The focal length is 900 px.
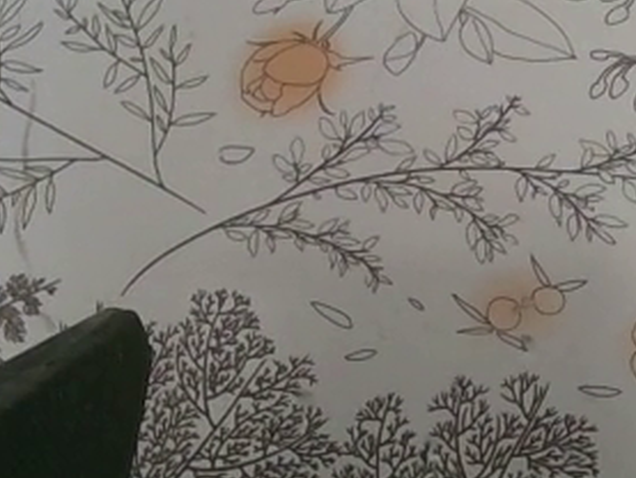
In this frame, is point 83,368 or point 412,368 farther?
point 412,368

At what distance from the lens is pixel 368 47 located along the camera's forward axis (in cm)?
19.0

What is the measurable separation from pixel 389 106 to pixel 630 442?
0.082 metres

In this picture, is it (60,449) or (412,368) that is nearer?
(60,449)

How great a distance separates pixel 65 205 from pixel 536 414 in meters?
0.103

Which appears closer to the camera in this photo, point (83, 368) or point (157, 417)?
point (83, 368)

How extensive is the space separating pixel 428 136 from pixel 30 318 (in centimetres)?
8.7

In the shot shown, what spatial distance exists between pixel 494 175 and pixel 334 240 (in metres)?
0.035

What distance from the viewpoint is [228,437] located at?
0.571 ft

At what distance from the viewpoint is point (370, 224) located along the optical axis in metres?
0.181

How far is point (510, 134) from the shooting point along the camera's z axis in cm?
18.2

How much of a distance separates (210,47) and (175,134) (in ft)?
0.068

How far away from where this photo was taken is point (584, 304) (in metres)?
0.171

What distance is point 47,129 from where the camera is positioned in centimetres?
19.4

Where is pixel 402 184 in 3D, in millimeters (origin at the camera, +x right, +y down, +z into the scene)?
(18, -11, 182)

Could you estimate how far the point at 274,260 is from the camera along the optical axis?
0.181 metres

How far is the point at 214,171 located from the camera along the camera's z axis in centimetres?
18.7

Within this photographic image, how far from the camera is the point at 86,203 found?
18.9cm

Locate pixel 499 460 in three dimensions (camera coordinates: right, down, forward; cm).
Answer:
(3.4, 4.1, 16.7)

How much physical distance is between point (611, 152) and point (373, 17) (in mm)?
58

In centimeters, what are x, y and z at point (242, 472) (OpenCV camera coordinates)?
(-1.4, 4.4, 17.2)
